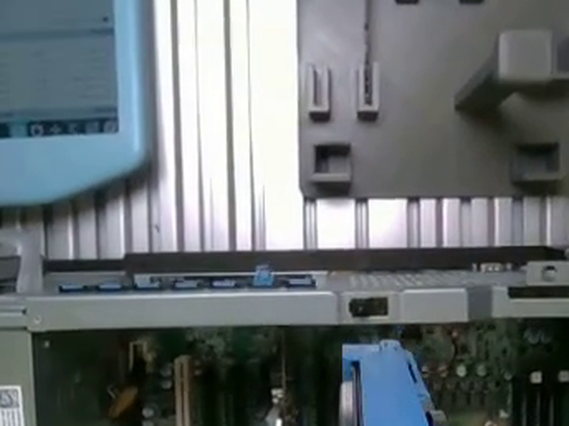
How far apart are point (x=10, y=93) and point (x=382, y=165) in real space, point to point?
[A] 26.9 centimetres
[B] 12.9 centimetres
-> A
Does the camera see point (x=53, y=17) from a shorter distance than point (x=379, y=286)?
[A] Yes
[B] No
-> B
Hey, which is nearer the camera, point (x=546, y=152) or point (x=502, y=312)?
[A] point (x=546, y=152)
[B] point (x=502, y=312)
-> B
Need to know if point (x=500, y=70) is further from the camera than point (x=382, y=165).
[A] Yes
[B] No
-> B
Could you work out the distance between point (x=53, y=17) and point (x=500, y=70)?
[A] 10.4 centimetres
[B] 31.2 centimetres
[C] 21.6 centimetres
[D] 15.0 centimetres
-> B
